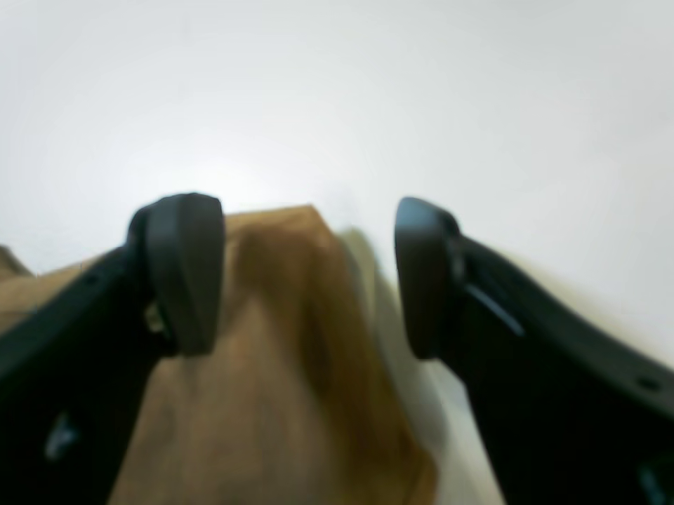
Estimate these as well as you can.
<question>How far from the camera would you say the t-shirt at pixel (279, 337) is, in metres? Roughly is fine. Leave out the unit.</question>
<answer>0.14</answer>
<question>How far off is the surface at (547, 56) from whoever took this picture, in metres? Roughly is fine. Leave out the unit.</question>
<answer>0.15</answer>
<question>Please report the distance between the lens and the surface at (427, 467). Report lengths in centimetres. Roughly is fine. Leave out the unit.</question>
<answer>14</answer>
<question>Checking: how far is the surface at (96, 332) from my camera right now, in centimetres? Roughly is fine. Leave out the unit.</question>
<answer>7</answer>
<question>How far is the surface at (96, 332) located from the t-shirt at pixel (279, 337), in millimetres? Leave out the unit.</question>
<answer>80</answer>
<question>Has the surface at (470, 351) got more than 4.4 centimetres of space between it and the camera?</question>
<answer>Yes</answer>
